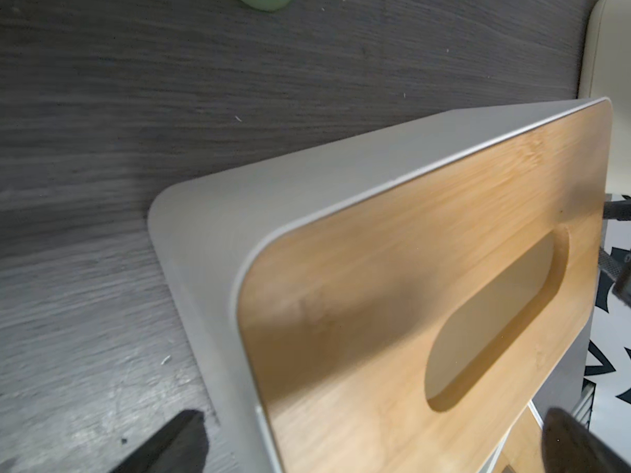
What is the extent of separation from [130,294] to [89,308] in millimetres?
13

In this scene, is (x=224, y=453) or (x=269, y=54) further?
(x=224, y=453)

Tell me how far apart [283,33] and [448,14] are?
0.12 metres

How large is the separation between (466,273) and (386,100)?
0.417 feet

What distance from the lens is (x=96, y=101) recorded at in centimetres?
13.0

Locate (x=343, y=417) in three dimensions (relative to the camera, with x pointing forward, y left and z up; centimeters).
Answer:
(8.4, -0.7, -4.0)

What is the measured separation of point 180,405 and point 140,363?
2.8 cm

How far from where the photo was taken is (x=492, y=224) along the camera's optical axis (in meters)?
0.11

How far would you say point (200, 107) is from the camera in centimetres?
14.8

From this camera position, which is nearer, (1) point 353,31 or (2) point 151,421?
(2) point 151,421

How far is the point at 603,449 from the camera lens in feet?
0.23

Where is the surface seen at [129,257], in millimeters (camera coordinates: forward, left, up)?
(144, 69, -7)

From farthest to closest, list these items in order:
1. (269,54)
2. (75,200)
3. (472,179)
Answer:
(269,54) > (75,200) > (472,179)

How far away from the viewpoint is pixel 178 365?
162 mm

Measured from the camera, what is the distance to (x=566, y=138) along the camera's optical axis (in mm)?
138

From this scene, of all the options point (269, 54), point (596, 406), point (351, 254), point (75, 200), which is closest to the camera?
point (351, 254)

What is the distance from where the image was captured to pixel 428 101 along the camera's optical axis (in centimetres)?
22.0

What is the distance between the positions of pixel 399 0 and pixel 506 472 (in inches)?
13.05

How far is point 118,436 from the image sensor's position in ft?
0.51

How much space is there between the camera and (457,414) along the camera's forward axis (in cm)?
11.8

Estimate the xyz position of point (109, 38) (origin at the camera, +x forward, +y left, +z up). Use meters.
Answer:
(0.129, 0.068, 0.063)

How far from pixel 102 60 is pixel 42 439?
126mm
